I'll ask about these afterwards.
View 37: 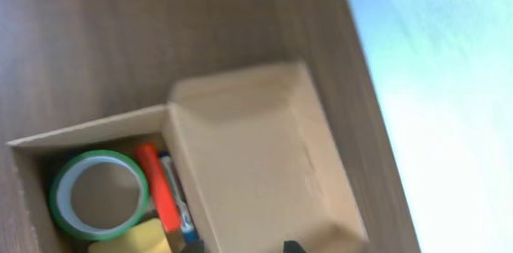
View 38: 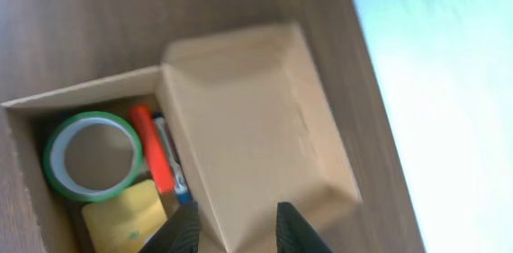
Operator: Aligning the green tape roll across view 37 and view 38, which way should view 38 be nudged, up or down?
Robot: down
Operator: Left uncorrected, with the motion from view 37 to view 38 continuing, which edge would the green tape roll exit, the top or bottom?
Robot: top
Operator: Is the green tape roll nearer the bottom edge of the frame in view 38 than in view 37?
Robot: no
